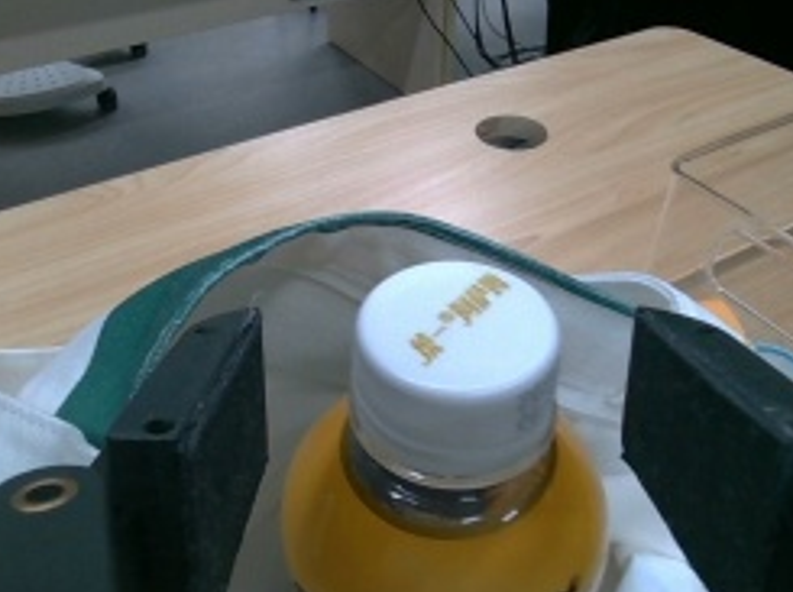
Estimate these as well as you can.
the cap_width - 2.8 centimetres
viewer distance to the bottle - 10.6 centimetres
